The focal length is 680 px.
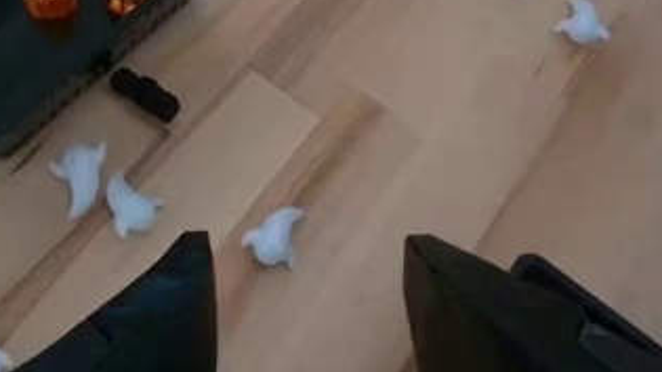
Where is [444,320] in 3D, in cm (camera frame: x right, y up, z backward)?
(1.5, -1.8, -9.2)

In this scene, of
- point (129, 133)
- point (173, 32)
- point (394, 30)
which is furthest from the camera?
point (394, 30)

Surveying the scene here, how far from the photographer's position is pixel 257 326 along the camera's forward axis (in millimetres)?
291

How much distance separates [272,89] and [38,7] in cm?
11.7

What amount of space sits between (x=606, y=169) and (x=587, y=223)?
33 mm

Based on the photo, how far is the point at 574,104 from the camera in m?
0.36

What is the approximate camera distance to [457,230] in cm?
32.6

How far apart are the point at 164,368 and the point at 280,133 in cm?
25.9

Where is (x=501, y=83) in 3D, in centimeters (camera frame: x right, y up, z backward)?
(8.6, 5.3, -35.8)

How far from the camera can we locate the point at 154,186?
0.30 meters

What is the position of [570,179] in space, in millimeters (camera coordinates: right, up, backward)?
(117, 4, -348)

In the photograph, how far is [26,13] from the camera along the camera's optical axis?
312mm

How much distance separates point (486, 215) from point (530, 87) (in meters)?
0.08

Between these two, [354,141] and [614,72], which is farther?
[614,72]

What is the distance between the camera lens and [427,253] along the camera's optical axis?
10.1cm

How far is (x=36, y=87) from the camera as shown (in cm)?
30.2

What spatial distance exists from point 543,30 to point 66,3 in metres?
0.25

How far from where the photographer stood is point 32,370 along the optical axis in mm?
62

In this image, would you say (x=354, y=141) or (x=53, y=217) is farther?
(x=354, y=141)

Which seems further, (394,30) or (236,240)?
(394,30)

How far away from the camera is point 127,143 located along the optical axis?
304 mm

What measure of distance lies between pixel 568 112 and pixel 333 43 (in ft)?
0.41

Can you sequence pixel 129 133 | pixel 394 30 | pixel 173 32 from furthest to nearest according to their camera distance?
pixel 394 30 > pixel 173 32 > pixel 129 133
